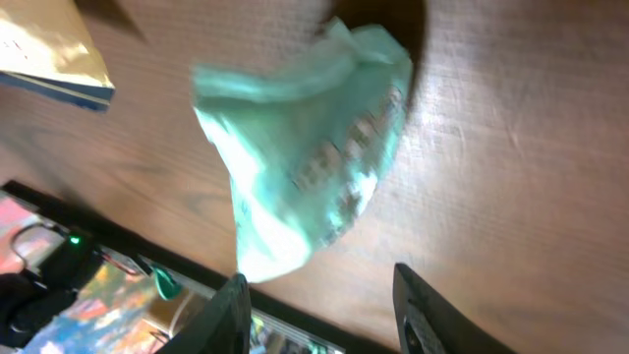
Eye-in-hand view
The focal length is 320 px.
point 516,152 observed depth - 11.0 centimetres
depth to point 87,319 - 129.0 centimetres
d(point 516,152, point 99,259) - 55.2 centimetres
